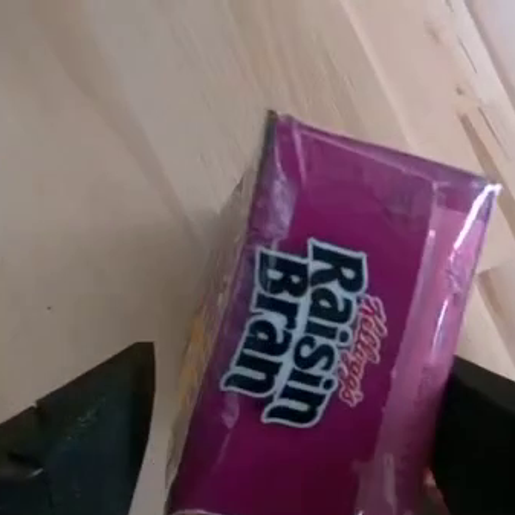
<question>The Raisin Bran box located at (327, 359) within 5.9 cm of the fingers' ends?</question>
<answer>Yes.</answer>
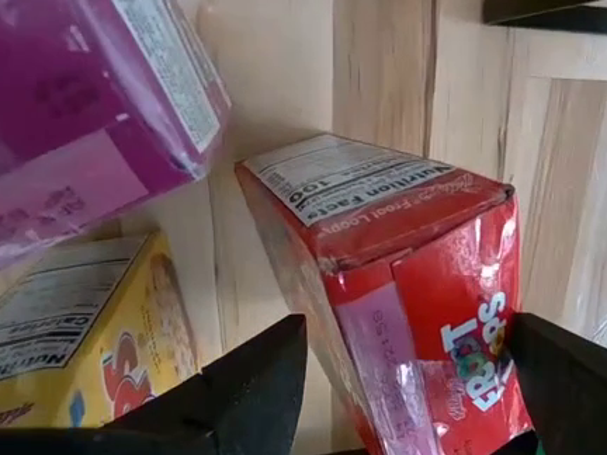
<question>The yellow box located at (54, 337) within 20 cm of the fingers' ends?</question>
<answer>Yes.</answer>
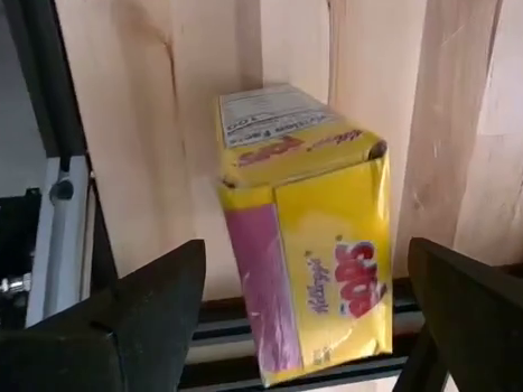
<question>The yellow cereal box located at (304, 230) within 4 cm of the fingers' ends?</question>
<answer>Yes.</answer>
